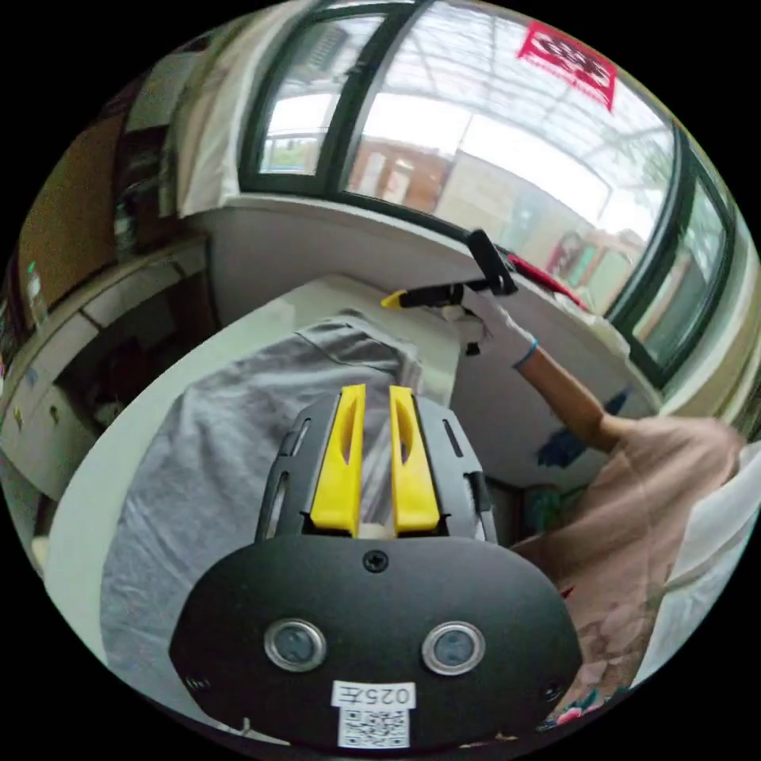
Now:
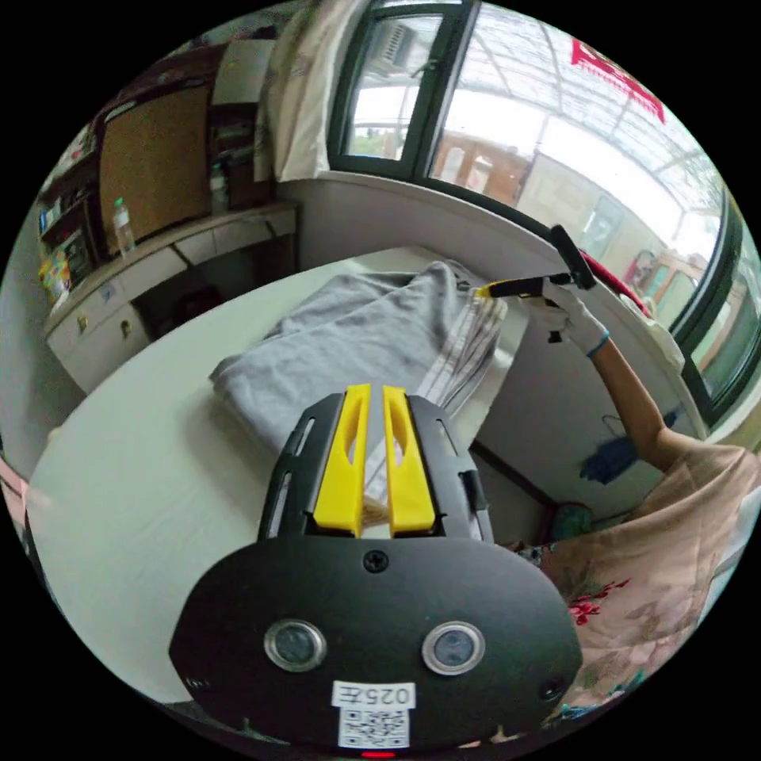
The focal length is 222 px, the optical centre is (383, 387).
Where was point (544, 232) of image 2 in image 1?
[464, 237]
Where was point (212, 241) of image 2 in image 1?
[119, 296]
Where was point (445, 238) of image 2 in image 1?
[362, 260]
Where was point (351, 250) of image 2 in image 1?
[268, 286]
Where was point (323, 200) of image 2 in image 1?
[232, 231]
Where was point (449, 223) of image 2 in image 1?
[366, 244]
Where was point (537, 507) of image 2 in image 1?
[505, 496]
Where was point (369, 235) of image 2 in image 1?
[282, 265]
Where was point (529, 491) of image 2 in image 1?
[492, 485]
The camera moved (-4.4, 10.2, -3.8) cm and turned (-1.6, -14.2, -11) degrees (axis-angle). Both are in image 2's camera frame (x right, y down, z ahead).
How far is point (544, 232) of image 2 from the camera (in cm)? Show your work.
Match in image 1: (464, 237)
Lens distortion: too large to triangulate
Depth ≈ 57.8 cm
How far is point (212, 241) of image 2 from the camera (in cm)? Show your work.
Match in image 1: (119, 296)
Lens distortion: too large to triangulate
Depth ≈ 63.8 cm
